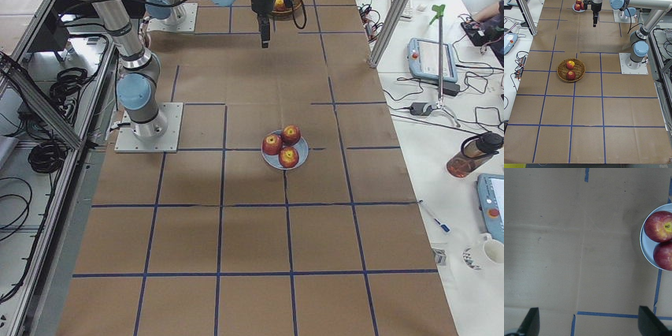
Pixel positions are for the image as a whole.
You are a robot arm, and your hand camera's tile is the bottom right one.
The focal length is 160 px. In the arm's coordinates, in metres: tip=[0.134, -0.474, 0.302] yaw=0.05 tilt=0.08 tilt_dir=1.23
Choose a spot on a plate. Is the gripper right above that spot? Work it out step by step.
Plate: pixel (646, 250)
Going straight down, the gripper lands at: (577, 268)
Error right in the image ~ 0.198 m
Error up in the image ~ 0.046 m
Image right, in the arm's axes = (cos(yaw), sin(yaw)) = (cos(0.05), sin(0.05)) = (0.999, 0.050)
Image up, in the arm's axes = (-sin(yaw), cos(yaw)) = (-0.050, 0.999)
Move = error right * image right + error up * image up = 0.198 * (0.999, 0.050) + 0.046 * (-0.050, 0.999) = (0.196, 0.056) m
Target = tip + move = (0.134, -0.474) + (0.196, 0.056) = (0.330, -0.418) m
Length of the move = sqrt(0.196**2 + 0.056**2) = 0.204 m
Lined up (within 0.02 m)? 0.204 >= 0.02, so no
